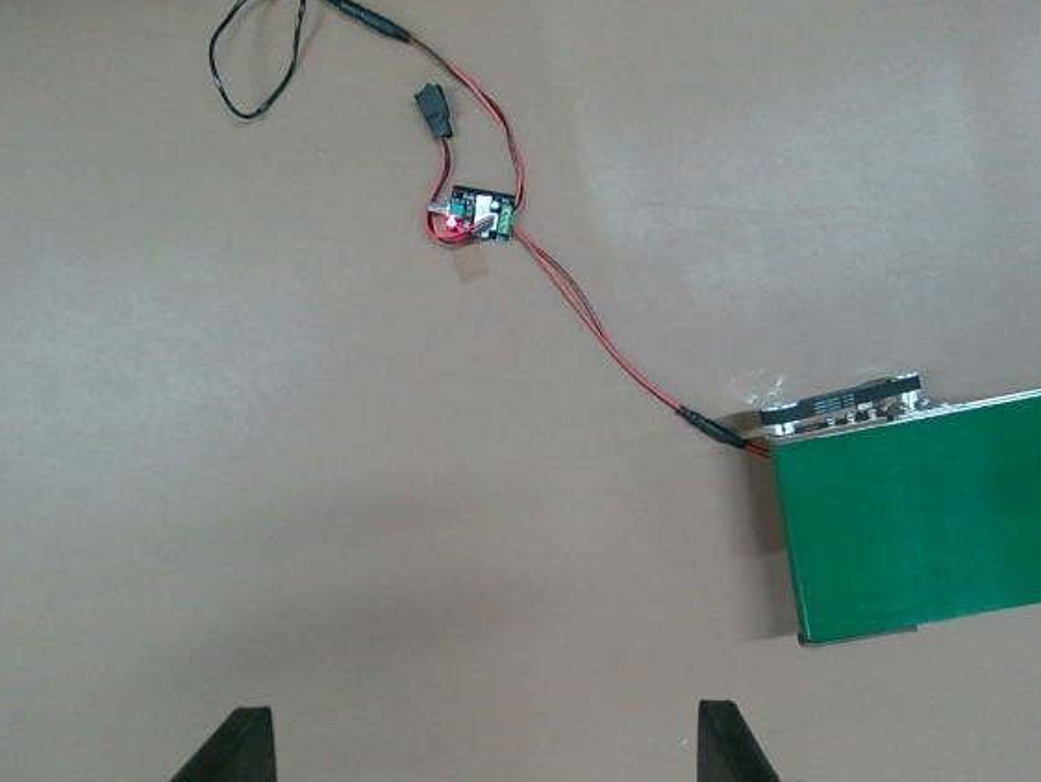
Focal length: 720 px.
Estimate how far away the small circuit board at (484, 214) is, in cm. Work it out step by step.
Actual size ≈ 4.8 cm
Edge pixels: (449, 208), (511, 219)
Size in pixels = √((511 − 449)² + (219 − 208)²) = 63 px
Distance = focal length × actual size / size in pixels = 720 × 4.8 / 63 = 54.9 cm
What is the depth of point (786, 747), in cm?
60.4
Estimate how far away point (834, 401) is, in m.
0.51
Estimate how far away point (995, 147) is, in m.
0.53
